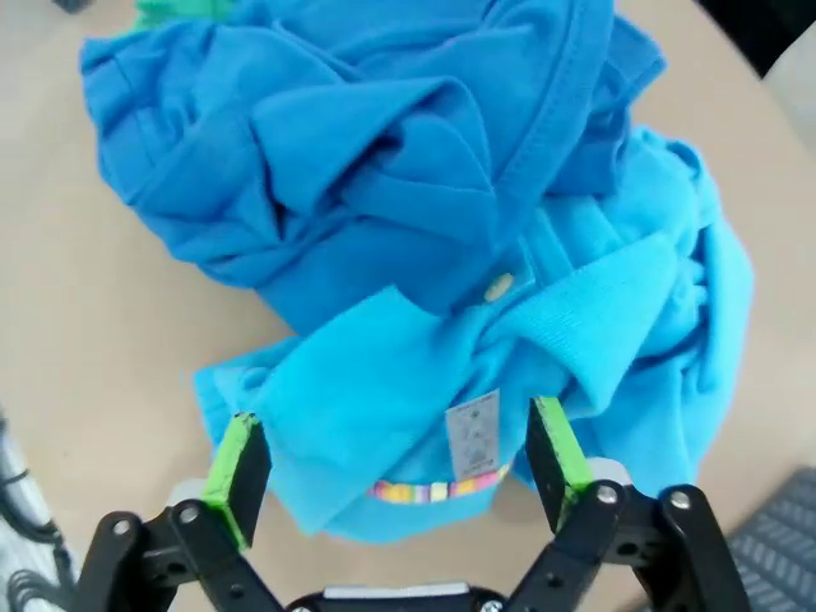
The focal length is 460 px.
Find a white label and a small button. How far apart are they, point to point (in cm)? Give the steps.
White label: at (474, 435), depth ~ 13.9 cm
Small button: at (497, 287), depth ~ 13.8 cm
Difference across the image ~ 4.6 cm
Depth difference = 13.9 - 13.8 = 0.1 cm
Total distance = sqrt(difference across the image**2 + depth difference**2) = sqrt(4.6**2 + 0.1**2) = 4.6 cm
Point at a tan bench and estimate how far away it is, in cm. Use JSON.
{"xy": [77, 293], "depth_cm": 25.1}
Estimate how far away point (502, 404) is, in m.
0.138
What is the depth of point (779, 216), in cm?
22.0
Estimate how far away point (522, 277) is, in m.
0.135
